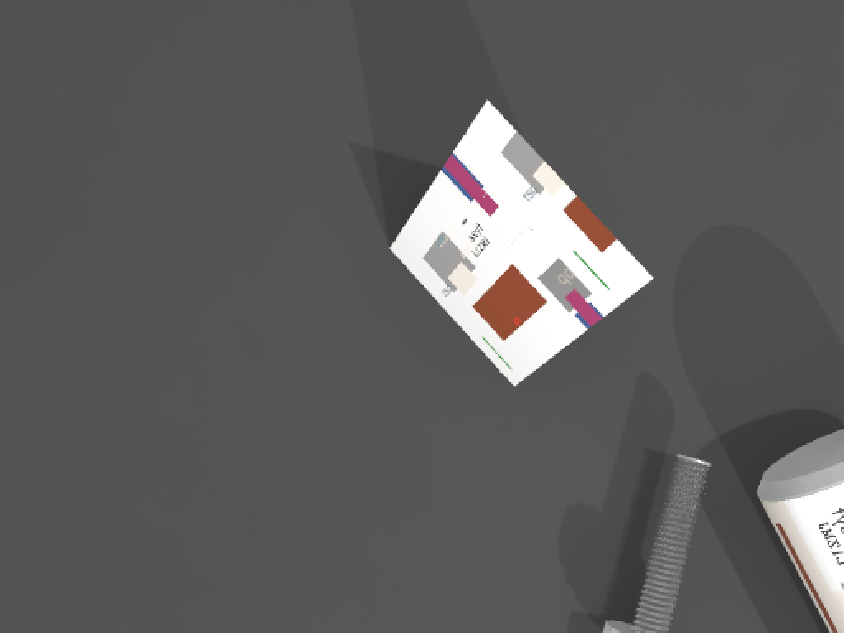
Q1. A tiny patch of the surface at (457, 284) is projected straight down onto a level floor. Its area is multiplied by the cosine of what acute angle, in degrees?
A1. 64

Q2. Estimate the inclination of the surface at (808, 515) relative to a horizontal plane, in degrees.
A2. 53

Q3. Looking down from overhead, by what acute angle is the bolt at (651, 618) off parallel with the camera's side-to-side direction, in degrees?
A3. 74

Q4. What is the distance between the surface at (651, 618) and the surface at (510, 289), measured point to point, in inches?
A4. 4.6

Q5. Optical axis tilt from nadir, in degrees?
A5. 6

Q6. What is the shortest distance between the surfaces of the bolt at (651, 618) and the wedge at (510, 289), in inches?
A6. 2.1

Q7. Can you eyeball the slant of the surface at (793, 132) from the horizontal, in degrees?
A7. 0

